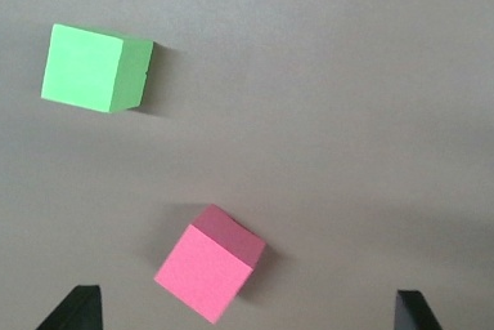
Query: Locate the loose red cube and estimate the distance from the camera (meters).
Result: [209, 263], 0.392 m
